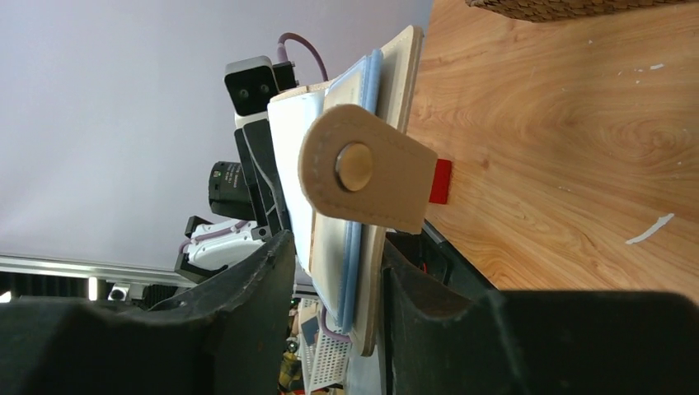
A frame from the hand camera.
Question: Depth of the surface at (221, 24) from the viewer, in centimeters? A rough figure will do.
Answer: Its depth is about 70 cm.

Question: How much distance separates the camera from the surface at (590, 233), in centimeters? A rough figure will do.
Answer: It's 26 cm away.

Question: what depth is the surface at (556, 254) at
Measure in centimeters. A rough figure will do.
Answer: Looks like 29 cm.

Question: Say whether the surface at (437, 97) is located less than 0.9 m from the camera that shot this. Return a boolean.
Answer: true

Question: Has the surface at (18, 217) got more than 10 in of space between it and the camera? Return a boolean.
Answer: true

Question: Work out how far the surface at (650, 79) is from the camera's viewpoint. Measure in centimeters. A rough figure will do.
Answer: That's 23 cm.

